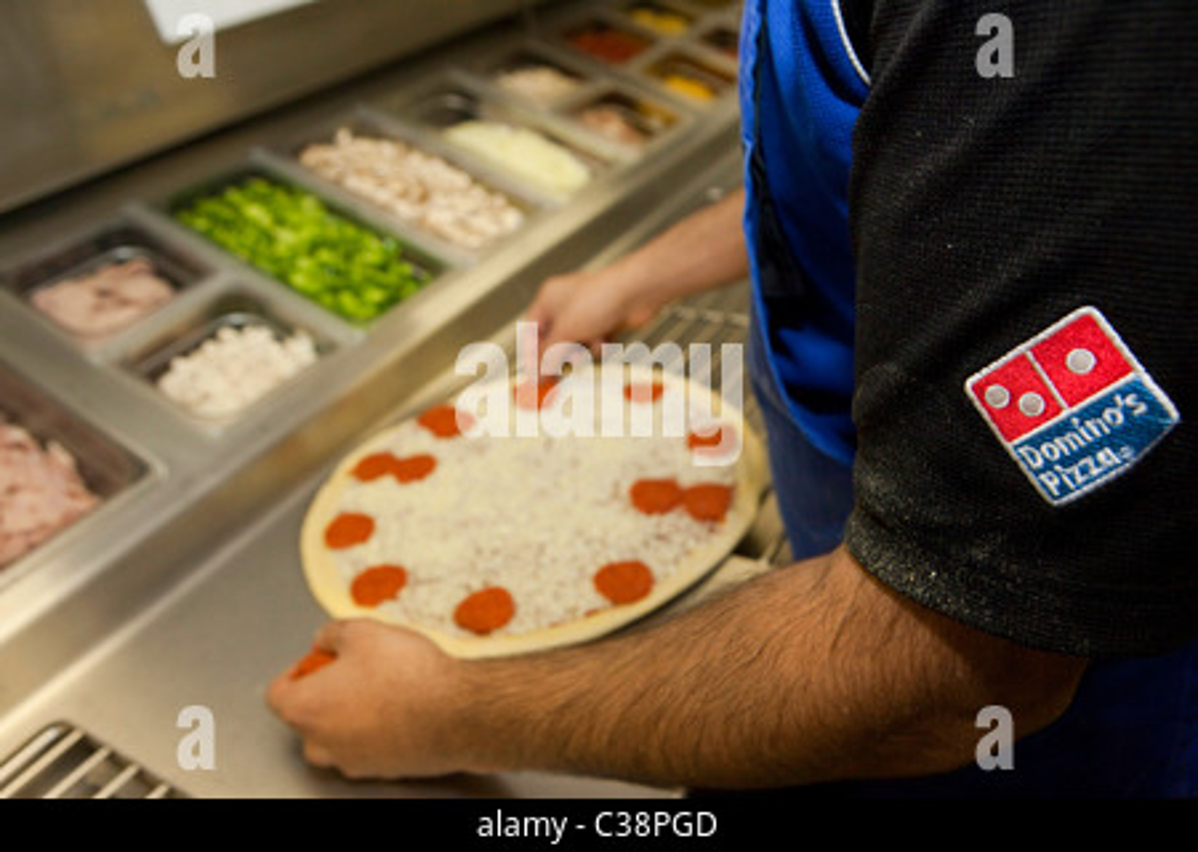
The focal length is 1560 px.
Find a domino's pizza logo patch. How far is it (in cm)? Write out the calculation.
Location: (1074, 406)
Endpoints: (970, 376), (1167, 432)
Size in the image = sqrt((1167 - 970)^2 + (432 - 376)^2) = 205 px
Real size ≈ 8.4 cm
Distance = focal length * real size / size in the image = 1560 * 8.4 / 205 = 63.9 cm
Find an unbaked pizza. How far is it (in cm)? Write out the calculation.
Location: (536, 512)
Endpoints: (307, 560), (760, 459)
Size in the image = sqrt((760 - 307)^2 + (560 - 459)^2) = 464 px
Real size ≈ 33.3 cm
Distance = focal length * real size / size in the image = 1560 * 33.3 / 464 = 112.0 cm
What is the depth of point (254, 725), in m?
0.963
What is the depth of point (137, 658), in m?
0.995
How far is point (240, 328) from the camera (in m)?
1.248
